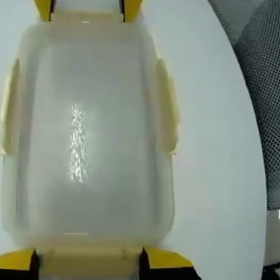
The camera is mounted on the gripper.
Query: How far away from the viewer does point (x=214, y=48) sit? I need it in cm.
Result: approximately 22.1 centimetres
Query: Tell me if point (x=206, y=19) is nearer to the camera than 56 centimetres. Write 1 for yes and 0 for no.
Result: 1
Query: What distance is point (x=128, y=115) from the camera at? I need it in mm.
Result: approximately 145 millimetres
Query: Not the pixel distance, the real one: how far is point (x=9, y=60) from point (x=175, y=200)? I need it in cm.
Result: approximately 19.3 centimetres
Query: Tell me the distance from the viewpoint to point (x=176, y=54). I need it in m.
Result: approximately 0.201 metres
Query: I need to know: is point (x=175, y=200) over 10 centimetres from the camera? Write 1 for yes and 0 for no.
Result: 1
